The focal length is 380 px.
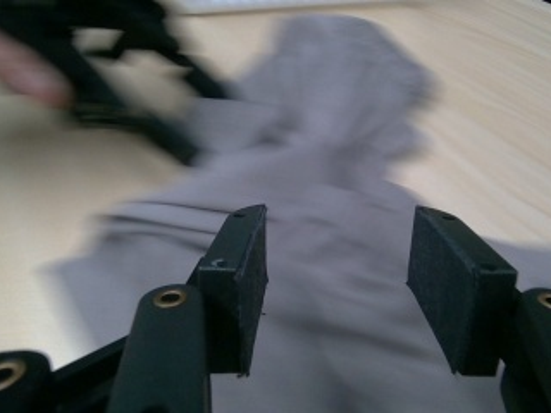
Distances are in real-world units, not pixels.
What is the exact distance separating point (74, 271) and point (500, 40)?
36.7 cm

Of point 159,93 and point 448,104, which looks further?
point 159,93

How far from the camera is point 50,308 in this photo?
7.74 inches

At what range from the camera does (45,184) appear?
25.0cm

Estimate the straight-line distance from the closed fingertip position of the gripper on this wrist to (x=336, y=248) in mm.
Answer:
86

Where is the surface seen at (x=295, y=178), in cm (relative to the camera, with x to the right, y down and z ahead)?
(1.2, -1.7, 22.1)

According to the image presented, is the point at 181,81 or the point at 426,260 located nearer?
the point at 426,260

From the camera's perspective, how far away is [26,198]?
0.24 meters

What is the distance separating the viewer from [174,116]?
280 mm

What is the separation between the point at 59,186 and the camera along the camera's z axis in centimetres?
24.9

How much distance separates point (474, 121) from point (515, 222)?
86mm

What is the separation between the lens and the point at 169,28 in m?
0.24

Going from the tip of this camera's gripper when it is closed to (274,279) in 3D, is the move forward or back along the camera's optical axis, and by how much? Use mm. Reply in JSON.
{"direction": "forward", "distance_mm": 79}

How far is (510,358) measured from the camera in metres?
0.07

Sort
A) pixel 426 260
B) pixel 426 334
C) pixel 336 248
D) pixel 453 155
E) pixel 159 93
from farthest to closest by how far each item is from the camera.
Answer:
pixel 159 93 → pixel 453 155 → pixel 336 248 → pixel 426 334 → pixel 426 260

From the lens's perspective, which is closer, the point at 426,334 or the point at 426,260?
the point at 426,260

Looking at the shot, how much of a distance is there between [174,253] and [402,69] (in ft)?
0.70

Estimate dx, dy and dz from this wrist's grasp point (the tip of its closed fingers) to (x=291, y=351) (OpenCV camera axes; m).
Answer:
(-0.009, 0.060, 0.059)

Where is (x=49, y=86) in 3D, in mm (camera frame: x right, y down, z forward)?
(-107, -57, 185)

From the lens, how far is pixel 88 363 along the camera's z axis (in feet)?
0.22

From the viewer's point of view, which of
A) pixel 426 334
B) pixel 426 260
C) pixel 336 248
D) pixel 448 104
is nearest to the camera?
pixel 426 260

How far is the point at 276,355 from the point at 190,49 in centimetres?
27.5

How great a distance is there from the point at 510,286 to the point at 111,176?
23.9cm

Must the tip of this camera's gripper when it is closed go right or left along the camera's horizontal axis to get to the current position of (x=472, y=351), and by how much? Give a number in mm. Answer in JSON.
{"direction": "right", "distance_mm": 23}

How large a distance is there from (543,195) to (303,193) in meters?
0.14

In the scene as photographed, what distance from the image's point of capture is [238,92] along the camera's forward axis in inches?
10.64

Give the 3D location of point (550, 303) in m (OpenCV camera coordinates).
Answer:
(0.050, 0.018, 0.064)
